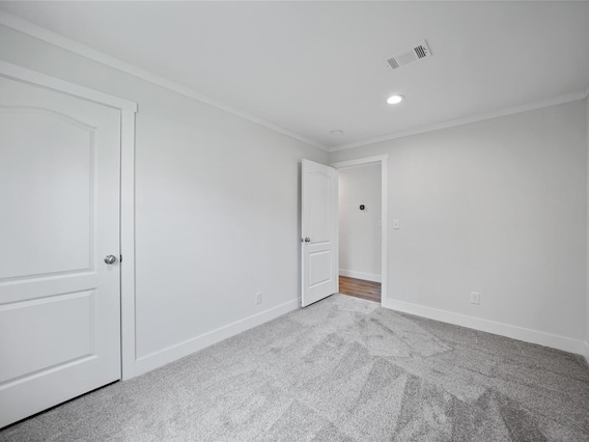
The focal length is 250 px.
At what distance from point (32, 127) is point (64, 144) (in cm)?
16

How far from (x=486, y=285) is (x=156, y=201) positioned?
342 cm

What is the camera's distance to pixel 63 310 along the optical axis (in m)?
1.70

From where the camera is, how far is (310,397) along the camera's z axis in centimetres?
170

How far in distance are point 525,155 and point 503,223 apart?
0.72 metres

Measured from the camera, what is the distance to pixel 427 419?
149 centimetres

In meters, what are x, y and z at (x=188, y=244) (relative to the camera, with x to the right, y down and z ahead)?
(-0.96, 0.21, 2.29)

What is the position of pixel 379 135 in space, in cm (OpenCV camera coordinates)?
(118, -118, 339)

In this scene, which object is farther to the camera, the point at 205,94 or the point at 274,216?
the point at 274,216

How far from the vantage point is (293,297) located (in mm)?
3393

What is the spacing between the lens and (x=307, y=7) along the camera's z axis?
138cm

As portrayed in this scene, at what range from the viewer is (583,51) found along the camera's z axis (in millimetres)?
1635

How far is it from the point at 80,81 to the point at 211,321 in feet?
7.09

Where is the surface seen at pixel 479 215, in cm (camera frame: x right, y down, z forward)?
(207, -6, 269)

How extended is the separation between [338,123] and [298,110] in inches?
23.8

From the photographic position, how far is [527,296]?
243cm

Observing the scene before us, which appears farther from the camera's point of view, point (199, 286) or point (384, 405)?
point (199, 286)

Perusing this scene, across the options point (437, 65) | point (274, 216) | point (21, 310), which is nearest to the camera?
point (21, 310)

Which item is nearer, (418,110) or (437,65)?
(437,65)

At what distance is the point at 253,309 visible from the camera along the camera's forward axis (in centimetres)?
286

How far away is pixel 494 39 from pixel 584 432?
2.43m

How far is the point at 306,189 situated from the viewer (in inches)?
134

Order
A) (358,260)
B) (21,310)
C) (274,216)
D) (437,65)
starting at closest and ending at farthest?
1. (21,310)
2. (437,65)
3. (274,216)
4. (358,260)
